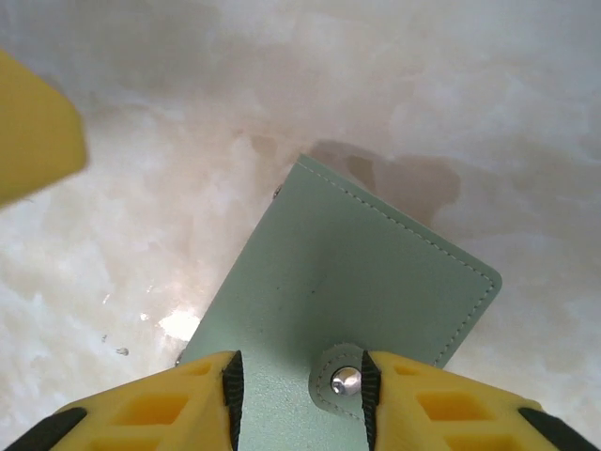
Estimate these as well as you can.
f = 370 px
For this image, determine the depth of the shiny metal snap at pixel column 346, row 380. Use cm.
About 10.9 cm.
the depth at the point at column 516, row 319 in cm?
About 12.7 cm.
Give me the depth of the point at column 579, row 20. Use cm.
About 11.7 cm.
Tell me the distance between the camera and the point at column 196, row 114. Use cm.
About 14.0 cm.
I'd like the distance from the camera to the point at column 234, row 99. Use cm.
About 13.7 cm.
